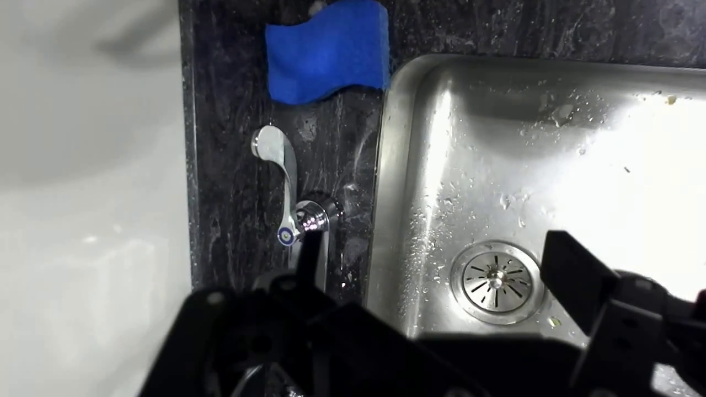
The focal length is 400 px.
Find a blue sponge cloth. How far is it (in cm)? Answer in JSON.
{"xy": [329, 51], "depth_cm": 34.7}
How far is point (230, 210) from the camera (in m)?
0.381
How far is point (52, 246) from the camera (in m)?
0.253
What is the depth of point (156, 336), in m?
0.341
